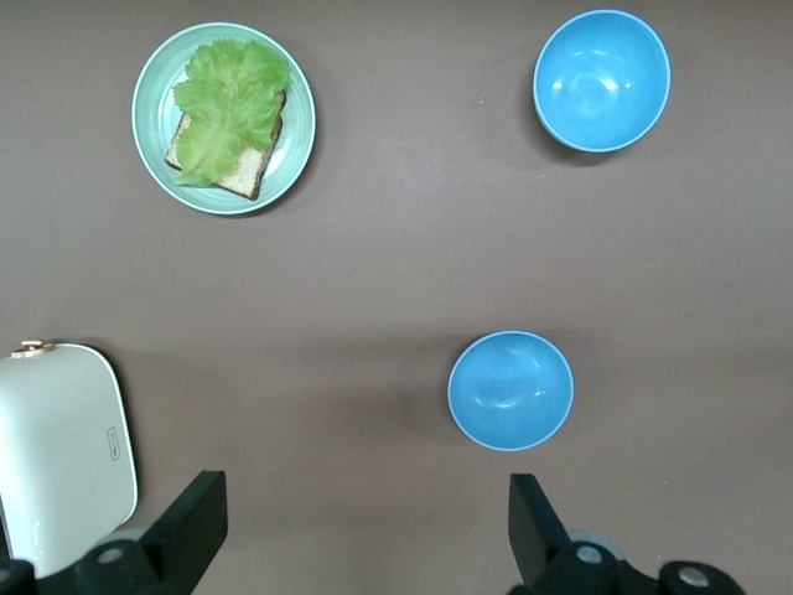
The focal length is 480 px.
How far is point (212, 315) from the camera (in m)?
0.563
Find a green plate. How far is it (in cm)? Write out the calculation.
Position in the image: (155, 112)
Edges: (155, 51), (290, 186)
Apparent size = √((290 − 155)² + (186 − 51)²) = 191 px
Real size ≈ 20.0 cm
Distance = focal length × real size ÷ apparent size = 480 × 20.0 ÷ 191 = 50.3 cm
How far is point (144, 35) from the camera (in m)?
0.524
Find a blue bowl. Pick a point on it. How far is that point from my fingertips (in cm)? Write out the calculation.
Where the fingertips would meet: at (370, 484), depth ≈ 16.4 cm
Blue bowl: at (604, 71), depth ≈ 50.3 cm
Forward = object depth − fingertip depth = 50.3 − 16.4 = 33.9 cm
Right of the fingertips ≈ 22.6 cm
Down from the fingertips ≈ -30.7 cm
Distance = √(forward² + right² + down²) = √(33.9² + 22.6² + (-30.7)²) = 51.0 cm
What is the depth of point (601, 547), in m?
0.106
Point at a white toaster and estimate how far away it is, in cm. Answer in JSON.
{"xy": [67, 465], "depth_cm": 47.2}
